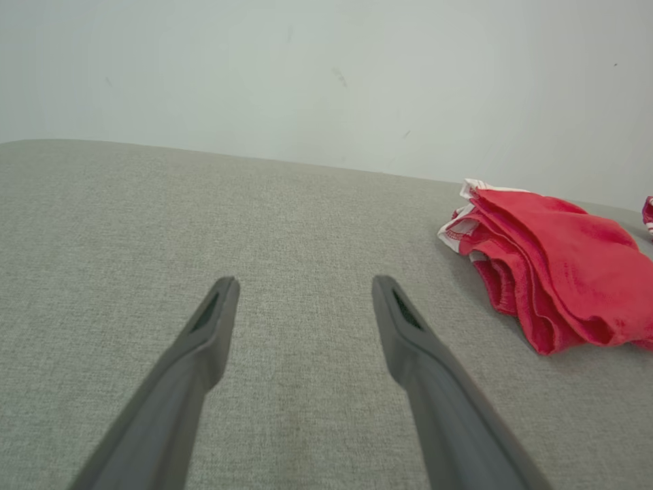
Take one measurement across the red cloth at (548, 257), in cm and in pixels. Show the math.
True size ≈ 13.1 cm
Edges: (482, 189), (630, 342)
Size in pixels = √((630 − 482)² + (342 − 189)²) = 213 px
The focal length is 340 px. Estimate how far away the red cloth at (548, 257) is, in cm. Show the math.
Depth = focal length × true size / size in pixels = 340 × 13.1 / 213 = 20.9 cm
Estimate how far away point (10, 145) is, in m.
0.390
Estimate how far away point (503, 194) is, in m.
0.256
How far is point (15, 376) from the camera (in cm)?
15.7
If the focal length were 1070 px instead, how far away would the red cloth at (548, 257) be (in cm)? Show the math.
Depth = focal length × true size / size in pixels = 1070 × 13.1 / 213 = 65.8 cm
